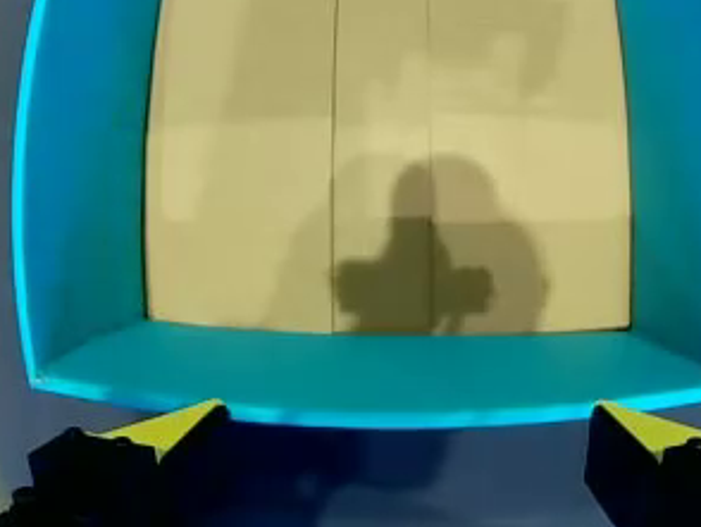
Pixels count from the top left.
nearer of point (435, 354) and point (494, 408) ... point (494, 408)
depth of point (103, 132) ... 12 inches
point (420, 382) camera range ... 10 inches
